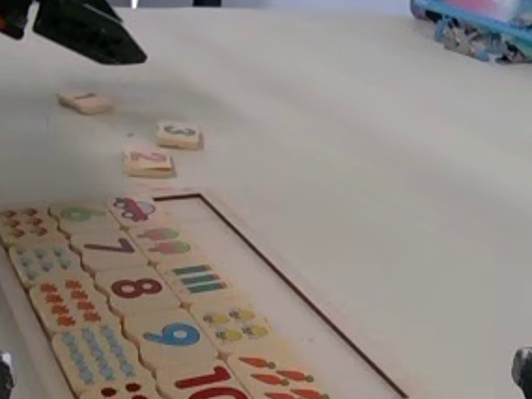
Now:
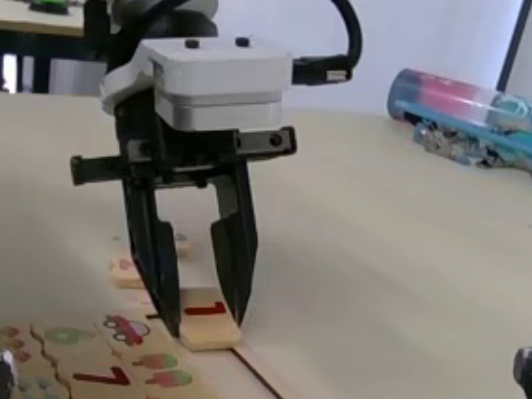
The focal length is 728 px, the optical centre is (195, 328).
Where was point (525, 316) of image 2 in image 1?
[516, 196]
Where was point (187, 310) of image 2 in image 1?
moved
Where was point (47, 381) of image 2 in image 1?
[61, 250]
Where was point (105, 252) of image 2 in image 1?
[119, 146]
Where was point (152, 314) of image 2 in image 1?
[158, 196]
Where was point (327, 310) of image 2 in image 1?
[323, 193]
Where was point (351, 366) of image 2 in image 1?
[340, 239]
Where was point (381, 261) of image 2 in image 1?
[382, 151]
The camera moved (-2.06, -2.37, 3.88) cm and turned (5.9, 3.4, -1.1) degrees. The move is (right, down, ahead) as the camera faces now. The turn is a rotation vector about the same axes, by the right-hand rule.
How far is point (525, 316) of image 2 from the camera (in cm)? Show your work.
Match in image 1: (516, 196)
Lens distortion: small
With the camera's turn undone = (516, 196) rotated by (-5.9, -3.4, 1.1) degrees = (464, 280)
Parallax in x = 464 - 525 = -61 px
Pixels from centre = 464 - 195 = 269 px
Depth = (focal length * move right - pixels from centre * move ahead) / parallax = (728 * (-2.06) - 269 * 3.88) / (-61) = (-1499.68 - 1043.72) / (-61) = -2543.4 / (-61) = 41.7 cm
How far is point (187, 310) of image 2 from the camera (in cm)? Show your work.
Match in image 1: it moved, so can't triangulate
Depth by eye: about 34.9 cm
